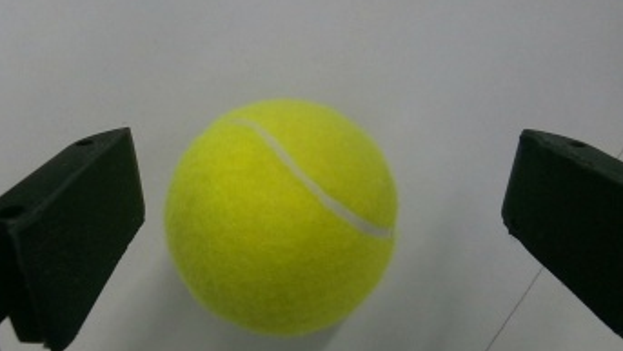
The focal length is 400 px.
teleop here, will the yellow tennis ball fit between the pads at 7.8cm open?
=> Yes.
